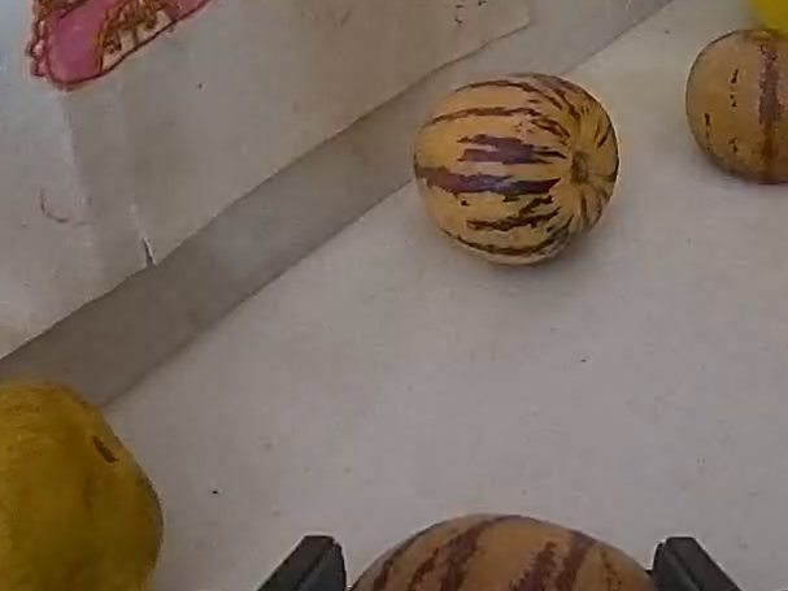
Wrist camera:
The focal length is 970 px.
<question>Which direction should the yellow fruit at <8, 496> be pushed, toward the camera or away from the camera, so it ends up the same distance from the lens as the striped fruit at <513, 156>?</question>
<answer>Away from the camera.</answer>
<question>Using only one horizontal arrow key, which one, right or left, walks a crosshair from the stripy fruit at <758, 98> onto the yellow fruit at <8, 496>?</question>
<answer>Left.</answer>
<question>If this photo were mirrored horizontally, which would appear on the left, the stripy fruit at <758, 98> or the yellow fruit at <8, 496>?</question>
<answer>The stripy fruit.</answer>
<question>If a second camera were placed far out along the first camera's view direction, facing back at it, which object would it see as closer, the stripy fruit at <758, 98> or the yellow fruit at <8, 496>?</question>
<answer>The stripy fruit.</answer>
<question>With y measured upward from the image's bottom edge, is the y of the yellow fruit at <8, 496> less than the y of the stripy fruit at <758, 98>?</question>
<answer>Yes.</answer>
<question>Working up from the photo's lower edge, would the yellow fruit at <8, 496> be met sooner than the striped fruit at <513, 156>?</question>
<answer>Yes.</answer>
